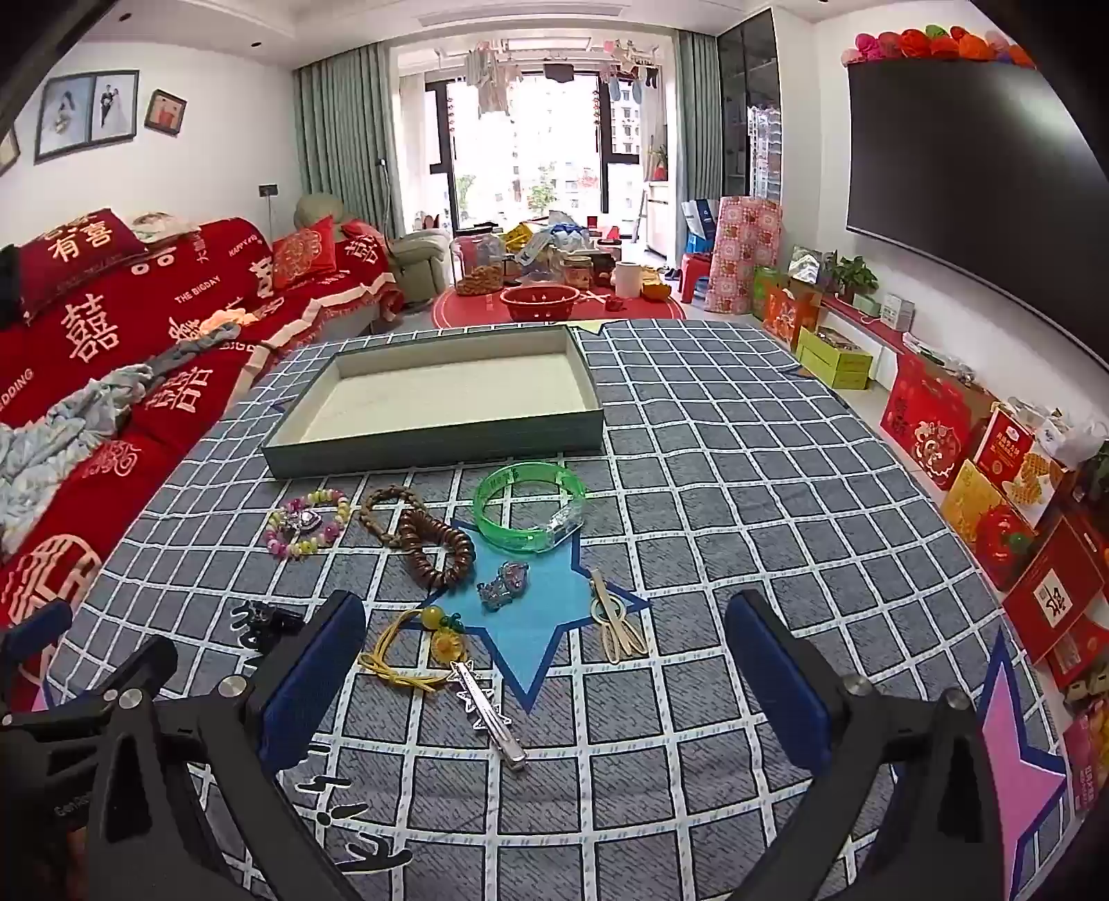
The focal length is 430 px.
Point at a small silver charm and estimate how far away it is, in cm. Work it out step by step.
Position in the image: (503, 586)
Edges: (479, 598), (528, 570)
Size in pixels = √((528 - 479)² + (598 - 570)²) = 56 px
Actual size ≈ 3.1 cm
Depth = focal length × actual size / size in pixels = 430 × 3.1 / 56 = 23.8 cm
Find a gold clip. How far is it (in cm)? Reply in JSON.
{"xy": [616, 624], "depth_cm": 21.2}
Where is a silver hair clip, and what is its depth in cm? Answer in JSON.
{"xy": [488, 706], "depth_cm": 17.4}
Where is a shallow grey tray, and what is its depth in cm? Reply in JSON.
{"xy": [430, 451], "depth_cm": 32.4}
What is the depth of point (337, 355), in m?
0.472
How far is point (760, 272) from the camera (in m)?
2.153
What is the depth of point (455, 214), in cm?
409.3
